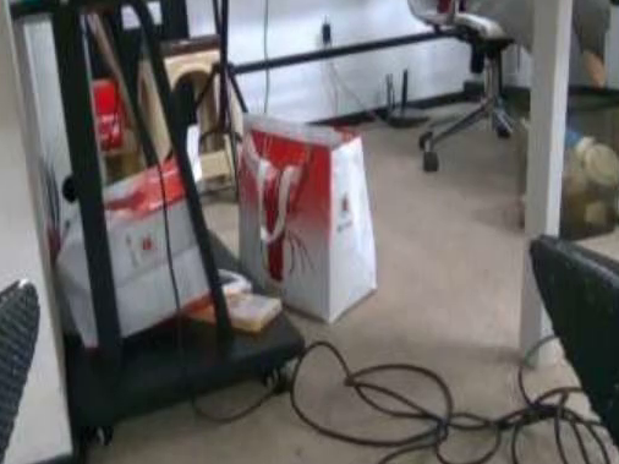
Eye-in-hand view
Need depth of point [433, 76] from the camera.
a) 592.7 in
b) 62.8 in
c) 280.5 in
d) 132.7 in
d
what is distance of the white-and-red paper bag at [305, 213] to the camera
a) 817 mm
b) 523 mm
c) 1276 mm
c
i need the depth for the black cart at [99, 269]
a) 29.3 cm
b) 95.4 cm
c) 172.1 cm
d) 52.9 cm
b
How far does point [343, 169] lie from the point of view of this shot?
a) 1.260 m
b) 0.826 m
a
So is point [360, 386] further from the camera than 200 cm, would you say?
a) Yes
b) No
b
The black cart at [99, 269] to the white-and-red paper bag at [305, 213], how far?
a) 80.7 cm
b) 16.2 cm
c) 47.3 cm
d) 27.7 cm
c
